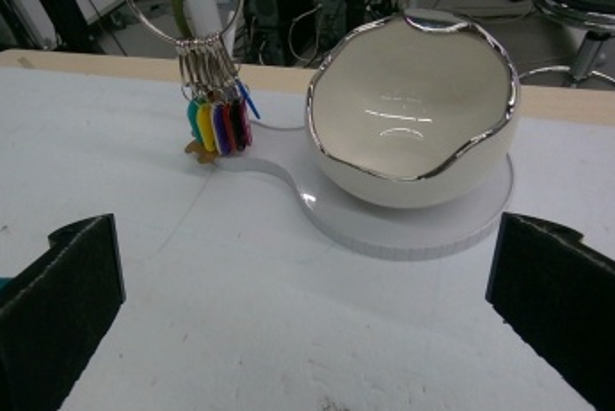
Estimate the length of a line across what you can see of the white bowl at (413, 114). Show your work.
Real size ≈ 12.2 cm
Edge pixels: (306, 109), (514, 109)
Size in the image = 514 - 306 = 208 px
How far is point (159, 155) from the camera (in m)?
0.388
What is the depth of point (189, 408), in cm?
22.9
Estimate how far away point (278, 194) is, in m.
0.328
